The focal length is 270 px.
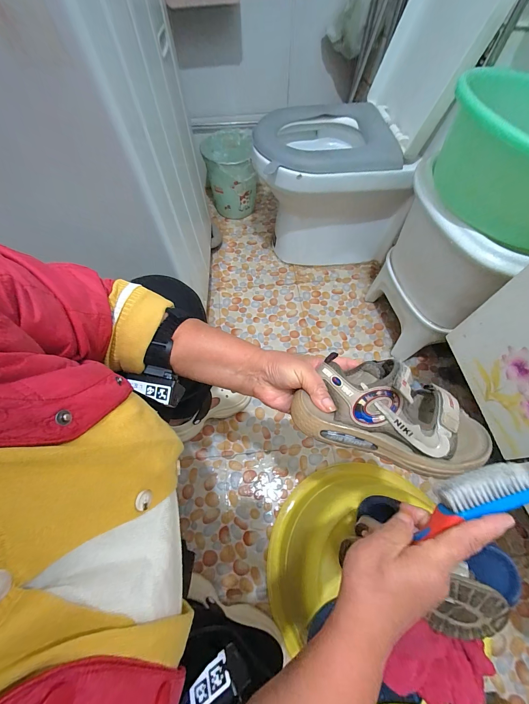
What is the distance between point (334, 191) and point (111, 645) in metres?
0.956

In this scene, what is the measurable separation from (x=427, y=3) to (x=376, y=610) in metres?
1.330

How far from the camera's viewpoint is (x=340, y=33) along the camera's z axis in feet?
3.072

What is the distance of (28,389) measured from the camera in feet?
0.558

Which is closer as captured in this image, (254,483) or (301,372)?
(301,372)

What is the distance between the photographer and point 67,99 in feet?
1.135

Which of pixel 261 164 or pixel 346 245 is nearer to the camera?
pixel 261 164

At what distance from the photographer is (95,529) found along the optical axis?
0.182 m

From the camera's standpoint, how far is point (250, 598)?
60.7 cm

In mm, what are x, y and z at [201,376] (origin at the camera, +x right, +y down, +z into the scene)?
(-78, 31, 341)

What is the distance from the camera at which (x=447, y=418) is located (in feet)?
0.932

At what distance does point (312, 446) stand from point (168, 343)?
576mm

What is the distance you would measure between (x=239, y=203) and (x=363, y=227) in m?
0.524

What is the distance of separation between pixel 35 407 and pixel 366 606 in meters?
0.282

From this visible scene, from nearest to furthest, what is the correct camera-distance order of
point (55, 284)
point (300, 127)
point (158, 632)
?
1. point (158, 632)
2. point (55, 284)
3. point (300, 127)

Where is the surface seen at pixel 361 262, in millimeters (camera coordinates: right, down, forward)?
(385, -356, 1081)

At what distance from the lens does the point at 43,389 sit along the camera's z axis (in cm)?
17.8

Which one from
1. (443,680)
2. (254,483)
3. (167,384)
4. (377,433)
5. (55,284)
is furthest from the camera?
(254,483)

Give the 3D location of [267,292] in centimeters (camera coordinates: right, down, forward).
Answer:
(1.3, -22.4, 102.0)

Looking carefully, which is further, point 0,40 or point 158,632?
point 0,40

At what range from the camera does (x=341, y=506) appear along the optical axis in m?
0.555

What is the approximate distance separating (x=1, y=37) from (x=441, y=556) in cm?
67.5

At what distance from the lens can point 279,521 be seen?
26.70 inches
